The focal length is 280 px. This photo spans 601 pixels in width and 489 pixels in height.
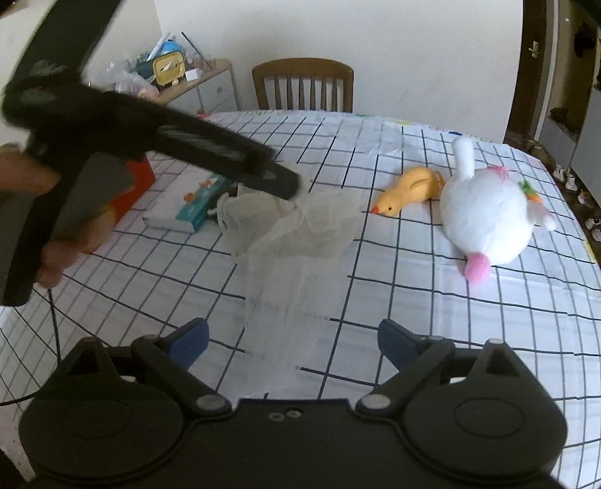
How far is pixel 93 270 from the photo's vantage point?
29.5cm

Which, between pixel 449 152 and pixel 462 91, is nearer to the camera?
pixel 449 152

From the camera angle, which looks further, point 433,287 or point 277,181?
point 433,287

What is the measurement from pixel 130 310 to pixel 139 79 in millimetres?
881

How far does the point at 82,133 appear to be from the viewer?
0.089 metres

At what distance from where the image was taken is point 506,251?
20.9 centimetres

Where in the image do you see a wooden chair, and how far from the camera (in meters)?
(302, 83), 1.019 meters

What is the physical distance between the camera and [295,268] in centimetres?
26.3

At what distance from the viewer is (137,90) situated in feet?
2.373

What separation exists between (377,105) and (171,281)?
1.154 metres

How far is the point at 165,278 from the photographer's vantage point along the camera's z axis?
27.5cm

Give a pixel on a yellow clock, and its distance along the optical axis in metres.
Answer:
[167, 67], 0.842 metres

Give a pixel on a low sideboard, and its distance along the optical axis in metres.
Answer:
(209, 88), 0.941 metres

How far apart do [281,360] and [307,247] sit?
107mm

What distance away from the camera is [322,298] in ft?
0.793

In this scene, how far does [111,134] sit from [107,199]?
0.161 feet

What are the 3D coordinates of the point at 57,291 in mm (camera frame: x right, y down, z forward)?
(-326, 48, 277)

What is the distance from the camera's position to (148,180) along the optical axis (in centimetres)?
40.6

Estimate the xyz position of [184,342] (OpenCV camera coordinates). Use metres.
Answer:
(-0.043, 0.033, 0.098)

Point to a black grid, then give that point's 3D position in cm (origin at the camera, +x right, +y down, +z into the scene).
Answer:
[432, 300], at (12.2, 3.9, 22.7)

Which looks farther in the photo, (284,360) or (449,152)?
(449,152)
